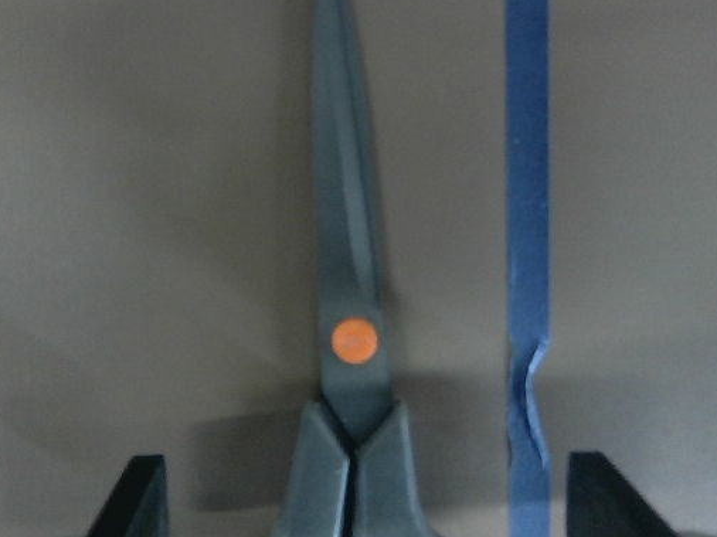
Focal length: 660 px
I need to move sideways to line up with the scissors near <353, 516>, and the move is 0.003m left.
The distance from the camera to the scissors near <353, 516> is 0.146m.
